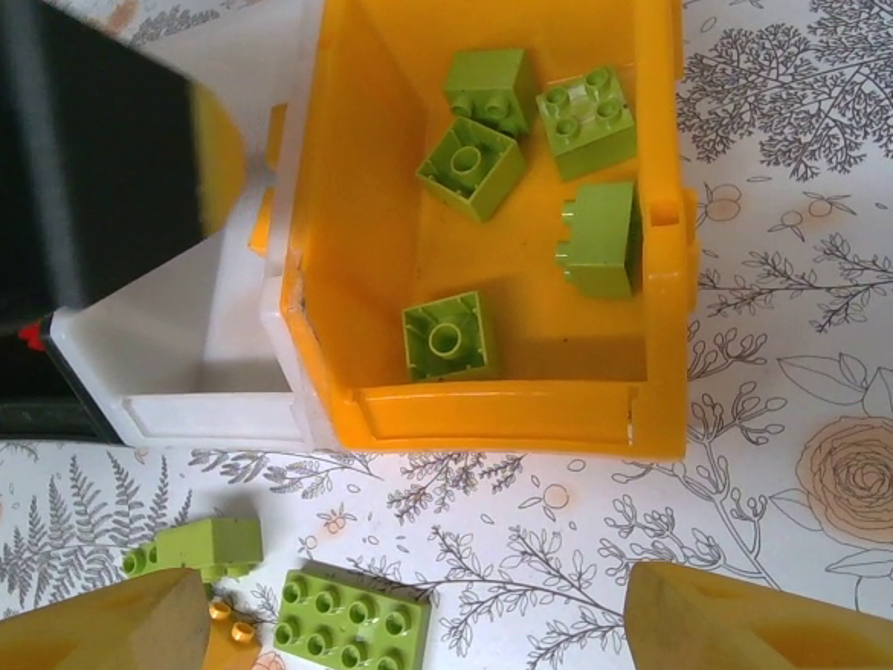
What is the forward (approach-axis) distance from the jaw tips to the flat green brick at (354, 626)? Round it. around 4 inches
Gripper pointing at the flat green brick at (354, 626) with under 2 inches of offset from its axis? no
